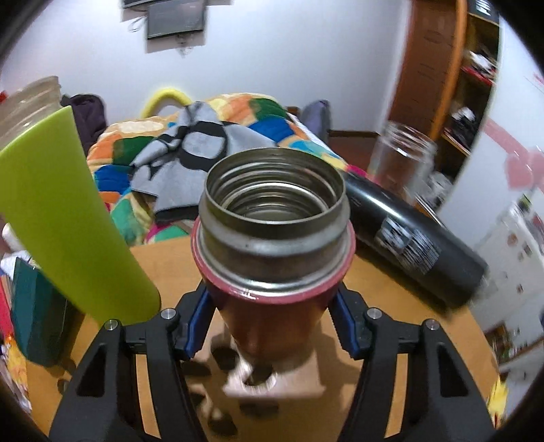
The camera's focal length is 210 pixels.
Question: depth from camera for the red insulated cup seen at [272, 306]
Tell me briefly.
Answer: About 57 mm from the camera.

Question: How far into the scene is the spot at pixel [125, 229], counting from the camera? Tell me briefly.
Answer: Close to 327 mm.

